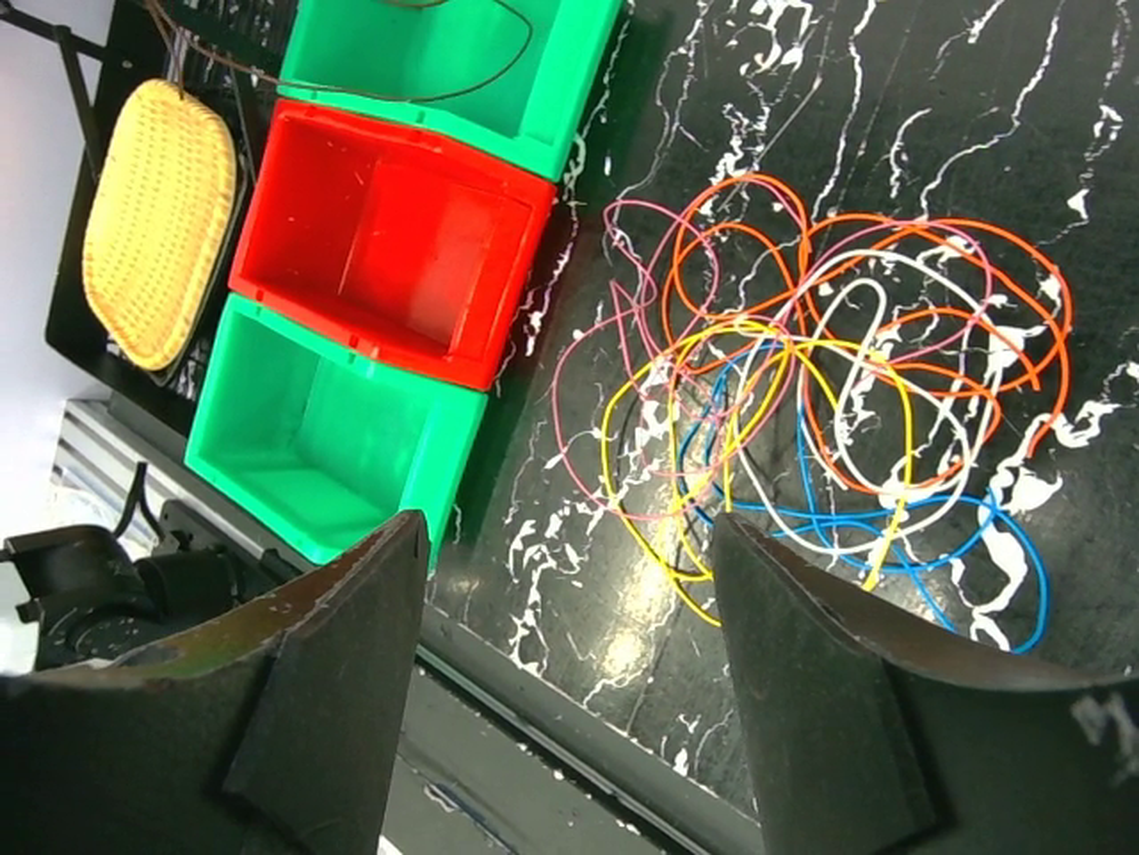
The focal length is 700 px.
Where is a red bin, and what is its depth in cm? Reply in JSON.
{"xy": [388, 236], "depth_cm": 47.1}
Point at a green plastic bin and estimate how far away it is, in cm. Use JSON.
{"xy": [326, 440], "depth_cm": 50.0}
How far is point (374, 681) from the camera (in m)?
0.107
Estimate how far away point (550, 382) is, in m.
0.408
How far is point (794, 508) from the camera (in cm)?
33.6
